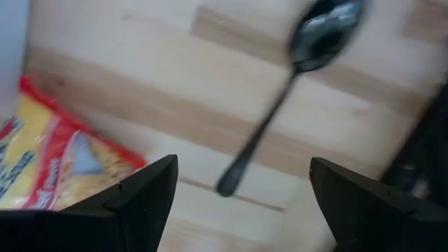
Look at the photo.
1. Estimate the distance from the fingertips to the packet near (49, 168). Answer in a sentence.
That's about 16.5 cm.
